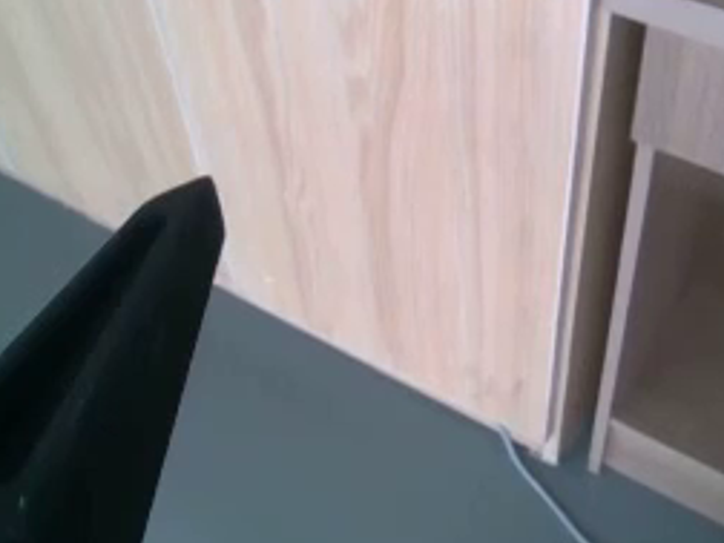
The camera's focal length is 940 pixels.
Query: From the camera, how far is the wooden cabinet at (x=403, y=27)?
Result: About 71 cm.
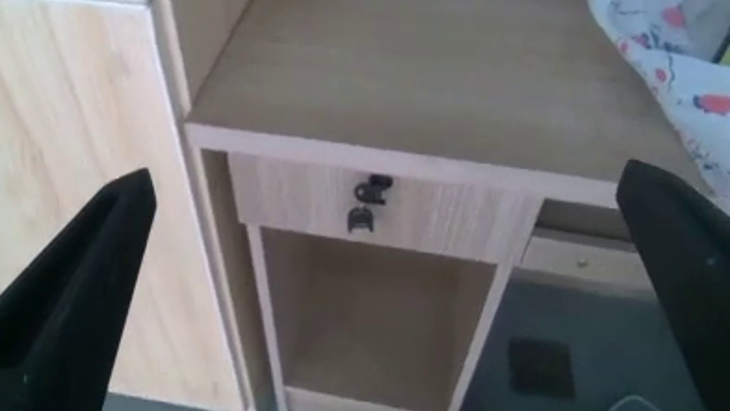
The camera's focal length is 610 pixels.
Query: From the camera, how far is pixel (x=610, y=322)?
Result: About 117 cm.
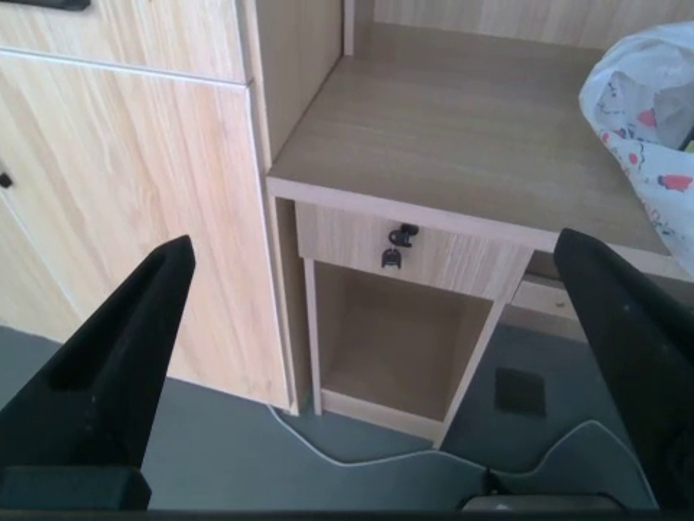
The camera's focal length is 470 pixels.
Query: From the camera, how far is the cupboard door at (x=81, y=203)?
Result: About 65 cm.
